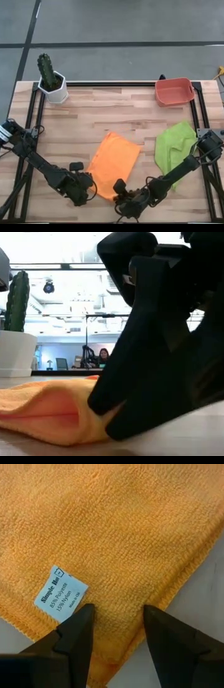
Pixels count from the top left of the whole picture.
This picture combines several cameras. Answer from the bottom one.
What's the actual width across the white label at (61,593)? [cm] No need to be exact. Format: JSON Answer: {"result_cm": 2}
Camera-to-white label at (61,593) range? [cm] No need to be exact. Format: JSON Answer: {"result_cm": 10}
